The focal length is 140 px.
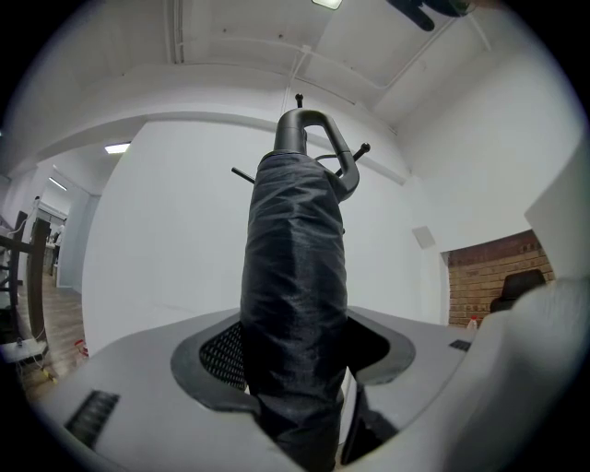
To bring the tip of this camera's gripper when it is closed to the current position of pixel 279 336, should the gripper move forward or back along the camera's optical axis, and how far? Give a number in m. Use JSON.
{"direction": "back", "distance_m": 0.048}

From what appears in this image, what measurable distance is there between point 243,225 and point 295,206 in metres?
0.603

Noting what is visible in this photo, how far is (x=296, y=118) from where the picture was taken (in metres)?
0.125

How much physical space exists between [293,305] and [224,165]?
2.753ft

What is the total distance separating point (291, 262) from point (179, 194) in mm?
786

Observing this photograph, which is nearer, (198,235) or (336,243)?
(336,243)

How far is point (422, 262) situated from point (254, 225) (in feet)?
5.049

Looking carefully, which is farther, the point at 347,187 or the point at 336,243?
the point at 347,187

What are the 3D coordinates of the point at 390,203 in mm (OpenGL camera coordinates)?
(812, 274, -1042)

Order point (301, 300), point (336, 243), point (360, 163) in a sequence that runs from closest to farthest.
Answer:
point (301, 300), point (336, 243), point (360, 163)

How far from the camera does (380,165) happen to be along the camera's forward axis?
1068 mm

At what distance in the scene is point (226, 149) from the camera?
703 millimetres

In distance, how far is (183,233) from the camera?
20.94 inches

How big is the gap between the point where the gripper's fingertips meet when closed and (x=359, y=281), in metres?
0.760

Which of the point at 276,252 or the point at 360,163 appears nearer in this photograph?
the point at 276,252

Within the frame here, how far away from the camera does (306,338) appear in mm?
62

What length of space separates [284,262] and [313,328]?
0.039 meters

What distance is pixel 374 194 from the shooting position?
0.997 meters

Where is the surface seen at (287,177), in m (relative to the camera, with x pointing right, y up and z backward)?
(-0.006, 0.041, -0.094)

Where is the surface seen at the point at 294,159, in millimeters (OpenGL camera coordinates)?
(-1, 59, -100)

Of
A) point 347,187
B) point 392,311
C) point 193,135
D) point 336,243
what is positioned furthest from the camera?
point 392,311

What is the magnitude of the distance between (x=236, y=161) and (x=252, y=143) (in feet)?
0.618

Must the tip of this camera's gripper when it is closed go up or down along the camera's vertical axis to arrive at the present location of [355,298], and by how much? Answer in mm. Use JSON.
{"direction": "down", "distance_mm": 303}

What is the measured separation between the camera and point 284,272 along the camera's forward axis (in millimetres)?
73

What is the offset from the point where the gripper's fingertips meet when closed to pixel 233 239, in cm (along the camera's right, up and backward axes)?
(-28.9, 3.5, -49.1)

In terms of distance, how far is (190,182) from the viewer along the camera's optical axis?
593 millimetres

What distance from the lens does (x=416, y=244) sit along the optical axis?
1.038m
